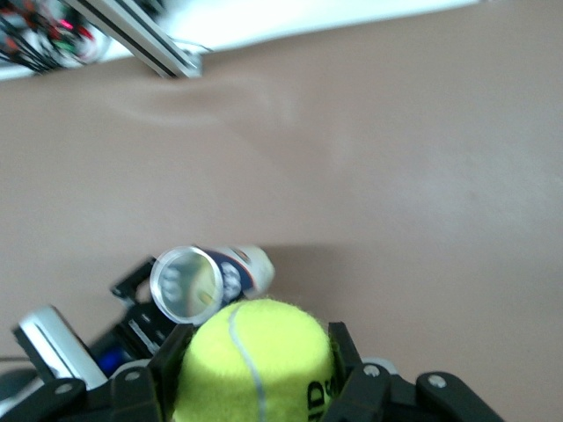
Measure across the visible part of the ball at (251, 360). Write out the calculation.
True span ≈ 5.7 cm
Edges: (182, 360), (333, 360)
Span in pixels = 333 - 182 = 151 px
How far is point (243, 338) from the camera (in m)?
0.12
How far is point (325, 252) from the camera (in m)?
0.52
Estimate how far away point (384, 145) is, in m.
0.50
